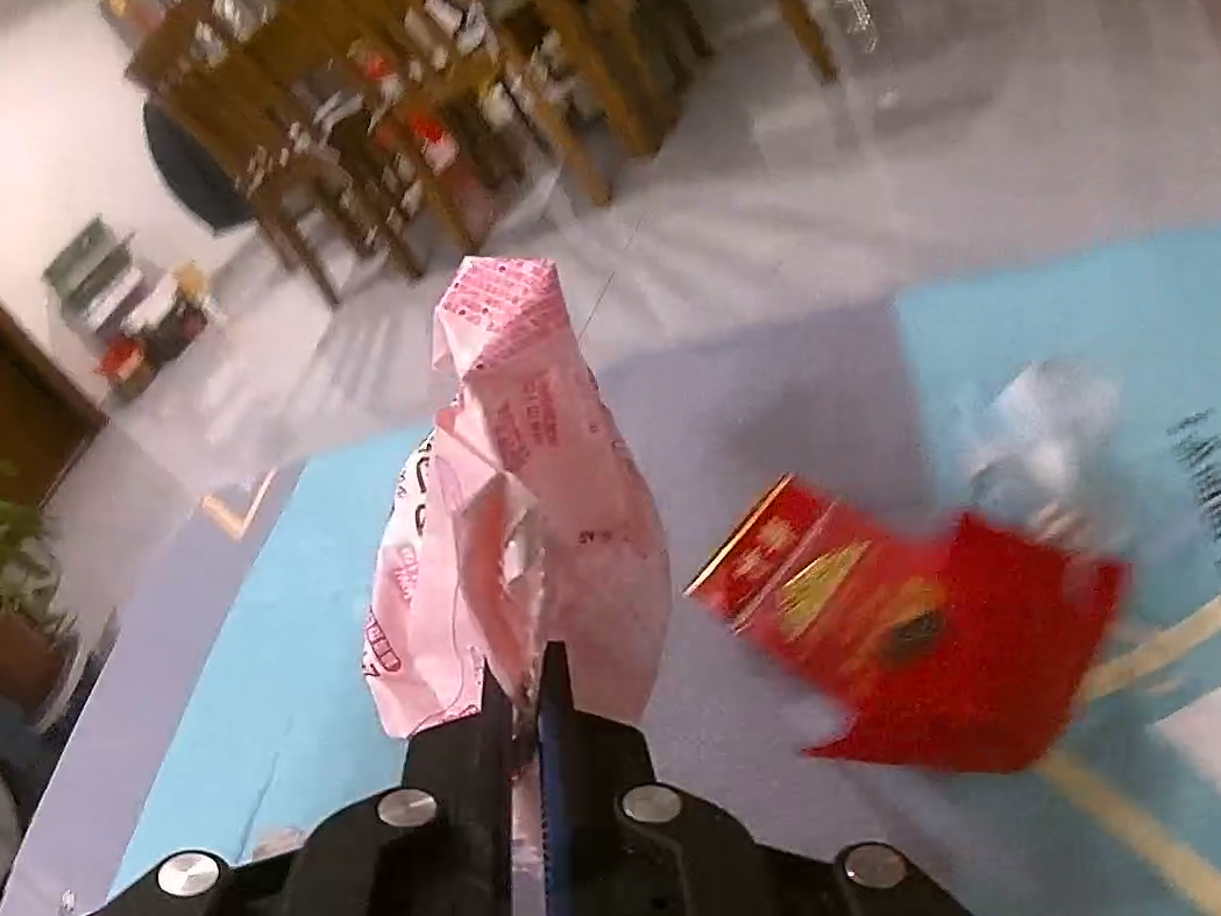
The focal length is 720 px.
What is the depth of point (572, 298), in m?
1.22
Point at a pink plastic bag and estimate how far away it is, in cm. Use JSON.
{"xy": [524, 533], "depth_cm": 13.5}
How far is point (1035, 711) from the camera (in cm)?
14.9
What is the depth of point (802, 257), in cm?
95.3
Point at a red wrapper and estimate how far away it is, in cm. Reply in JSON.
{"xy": [957, 644], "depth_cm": 15.9}
